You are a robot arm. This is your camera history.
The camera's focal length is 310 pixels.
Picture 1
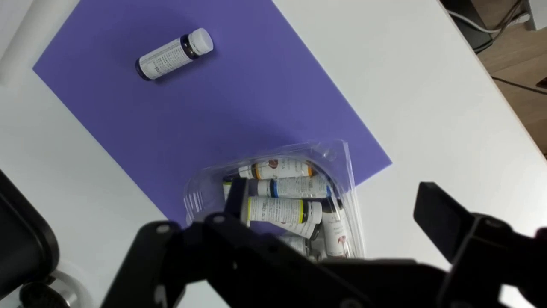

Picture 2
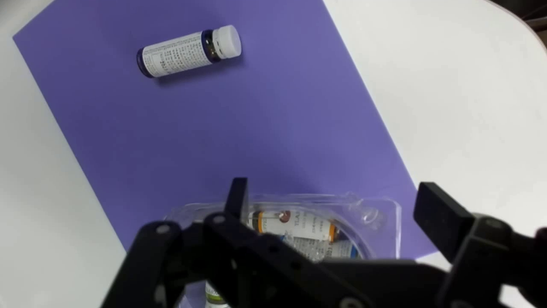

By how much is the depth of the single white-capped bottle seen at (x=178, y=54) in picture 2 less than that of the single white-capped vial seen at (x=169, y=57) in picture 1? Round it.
7 centimetres.
